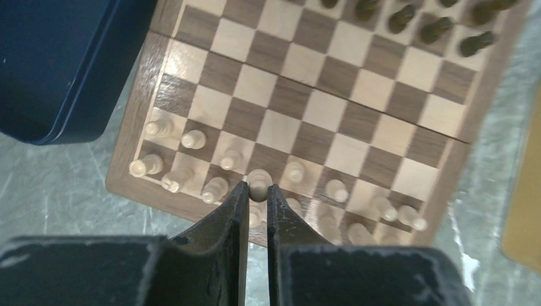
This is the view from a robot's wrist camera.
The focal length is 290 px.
- depth gap the spot at pixel column 38, row 218 vs the spot at pixel column 241, row 118: 4 cm.
- the spot at pixel column 449, row 60 distance from lens: 23 cm.
- depth to the spot at pixel column 114, row 98: 26 cm.
- estimated depth of the spot at pixel column 328, row 71: 24 cm.
